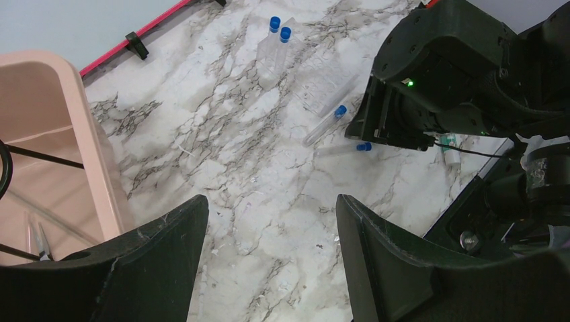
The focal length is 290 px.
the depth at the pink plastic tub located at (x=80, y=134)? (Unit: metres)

0.22 metres

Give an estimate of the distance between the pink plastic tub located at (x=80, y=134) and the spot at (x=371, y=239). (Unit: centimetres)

23 centimetres

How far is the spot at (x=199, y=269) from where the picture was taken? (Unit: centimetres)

34 centimetres

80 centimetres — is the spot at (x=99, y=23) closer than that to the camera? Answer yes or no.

yes

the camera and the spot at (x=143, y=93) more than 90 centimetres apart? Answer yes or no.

no

